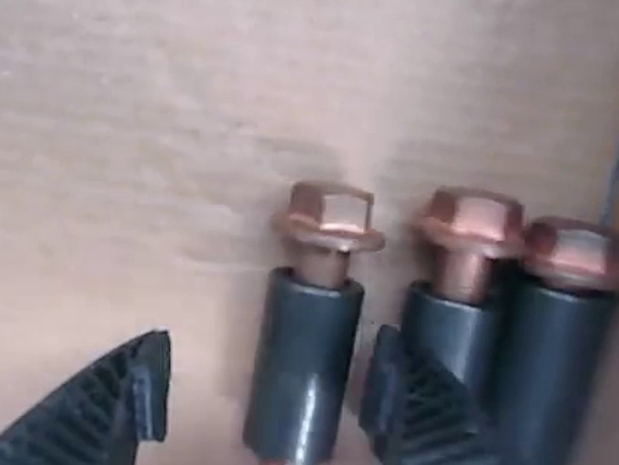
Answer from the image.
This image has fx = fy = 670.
**Is the spot at (172, 201) in excess of 30 cm from the lens?
a: No
b: Yes**
a

**Is the cardboard box at (2, 66) in excess of 6 cm from the lens?
a: Yes
b: No**
a

**Is the spot at (356, 71) in excess of 20 cm from the lens?
a: Yes
b: No**
b

**Is the spot at (228, 414) in excess of 9.6 cm from the lens?
a: No
b: Yes**
b

**Is the spot at (404, 359) in excess of 8 cm from the lens?
a: Yes
b: No**
a

